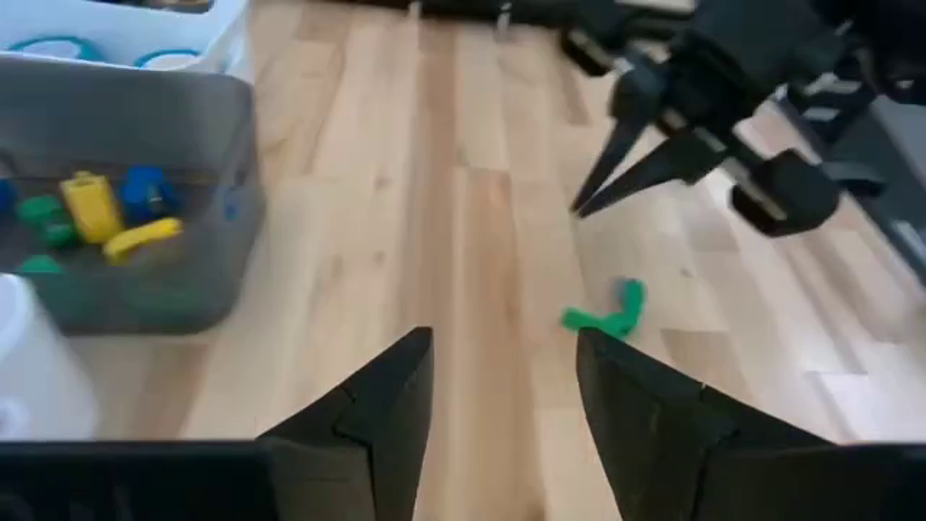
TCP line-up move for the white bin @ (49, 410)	left by 17.6 cm; down by 6.2 cm
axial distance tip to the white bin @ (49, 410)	5.7 cm
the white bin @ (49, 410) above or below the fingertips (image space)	below
